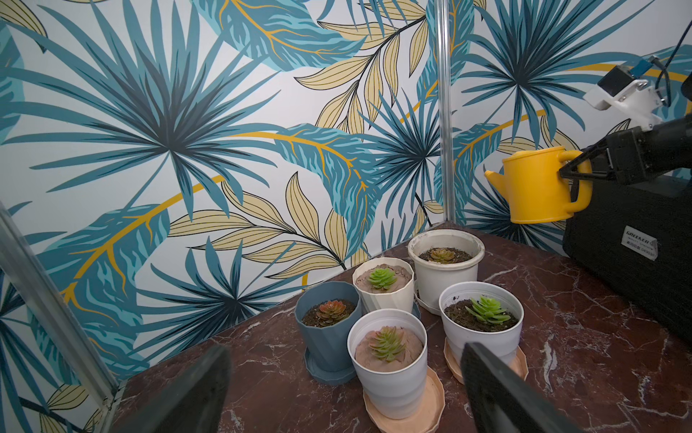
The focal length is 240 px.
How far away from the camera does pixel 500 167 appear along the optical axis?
0.842 metres

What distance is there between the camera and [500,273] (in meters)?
0.675

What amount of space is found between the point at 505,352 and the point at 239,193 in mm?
653

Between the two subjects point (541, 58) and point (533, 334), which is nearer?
point (533, 334)

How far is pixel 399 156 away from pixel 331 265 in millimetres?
448

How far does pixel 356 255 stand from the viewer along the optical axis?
0.883 m

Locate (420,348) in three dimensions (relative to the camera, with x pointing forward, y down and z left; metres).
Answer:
(0.391, 0.200, -0.121)

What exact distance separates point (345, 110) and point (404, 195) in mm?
375

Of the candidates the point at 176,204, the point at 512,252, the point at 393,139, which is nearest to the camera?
the point at 176,204

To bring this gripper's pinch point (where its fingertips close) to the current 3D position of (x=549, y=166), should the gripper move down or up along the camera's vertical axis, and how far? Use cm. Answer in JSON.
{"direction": "up", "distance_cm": 12.8}

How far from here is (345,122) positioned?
0.771 metres

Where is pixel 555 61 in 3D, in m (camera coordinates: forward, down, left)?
(0.638, -0.379, -0.553)

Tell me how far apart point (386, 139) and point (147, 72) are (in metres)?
0.663

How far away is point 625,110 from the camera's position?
0.324 meters

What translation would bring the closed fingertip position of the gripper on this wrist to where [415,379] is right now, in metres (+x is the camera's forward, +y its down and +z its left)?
(0.261, 0.175, -0.103)

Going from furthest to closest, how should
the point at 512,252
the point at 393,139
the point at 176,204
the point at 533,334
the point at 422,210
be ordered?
1. the point at 422,210
2. the point at 393,139
3. the point at 512,252
4. the point at 176,204
5. the point at 533,334

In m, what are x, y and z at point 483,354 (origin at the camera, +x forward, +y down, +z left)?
(0.084, 0.045, -0.048)

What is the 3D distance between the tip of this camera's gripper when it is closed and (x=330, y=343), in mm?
387

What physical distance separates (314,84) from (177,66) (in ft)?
1.083

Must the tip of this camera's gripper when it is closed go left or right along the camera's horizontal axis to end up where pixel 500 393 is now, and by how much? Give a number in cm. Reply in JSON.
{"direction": "right", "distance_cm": 4.7}

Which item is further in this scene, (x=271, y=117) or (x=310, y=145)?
(x=310, y=145)

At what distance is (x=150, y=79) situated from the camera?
52.4cm

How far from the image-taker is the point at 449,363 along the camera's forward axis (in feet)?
1.478

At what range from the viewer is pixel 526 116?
730mm

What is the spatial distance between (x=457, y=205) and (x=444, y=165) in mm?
170

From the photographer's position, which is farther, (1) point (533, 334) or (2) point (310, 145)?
(2) point (310, 145)

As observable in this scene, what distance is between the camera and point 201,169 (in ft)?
1.969
